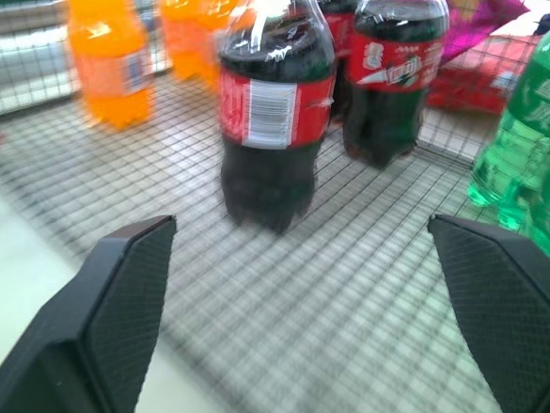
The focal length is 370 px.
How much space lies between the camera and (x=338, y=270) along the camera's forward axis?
22.1cm

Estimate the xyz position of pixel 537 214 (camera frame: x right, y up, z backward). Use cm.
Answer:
(11.2, -0.4, -16.0)

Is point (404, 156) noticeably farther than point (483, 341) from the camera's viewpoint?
Yes

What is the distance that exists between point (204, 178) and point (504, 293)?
23.6cm

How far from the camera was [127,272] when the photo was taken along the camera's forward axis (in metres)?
0.069

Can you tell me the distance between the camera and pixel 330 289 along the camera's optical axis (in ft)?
0.690

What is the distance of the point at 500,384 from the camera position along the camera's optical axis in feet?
0.236

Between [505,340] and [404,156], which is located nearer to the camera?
[505,340]

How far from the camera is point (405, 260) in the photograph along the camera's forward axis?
0.232 m

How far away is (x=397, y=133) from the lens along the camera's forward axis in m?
0.285

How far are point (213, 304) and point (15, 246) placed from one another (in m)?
0.127

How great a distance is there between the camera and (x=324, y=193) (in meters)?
0.278

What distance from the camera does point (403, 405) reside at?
16.3 centimetres

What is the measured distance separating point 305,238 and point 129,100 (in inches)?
7.77

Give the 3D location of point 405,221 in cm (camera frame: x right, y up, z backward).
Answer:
(9.1, -1.0, -26.1)

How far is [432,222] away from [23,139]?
33.6 centimetres

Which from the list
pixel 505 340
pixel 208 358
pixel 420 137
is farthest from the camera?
pixel 420 137

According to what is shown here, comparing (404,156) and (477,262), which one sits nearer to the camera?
(477,262)

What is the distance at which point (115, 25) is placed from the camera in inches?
11.12

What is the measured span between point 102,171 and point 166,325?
151mm

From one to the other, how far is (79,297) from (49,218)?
20.9 cm

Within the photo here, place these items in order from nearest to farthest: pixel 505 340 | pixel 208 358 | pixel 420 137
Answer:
1. pixel 505 340
2. pixel 208 358
3. pixel 420 137

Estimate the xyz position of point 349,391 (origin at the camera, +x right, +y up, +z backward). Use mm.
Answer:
(33, -83, -166)
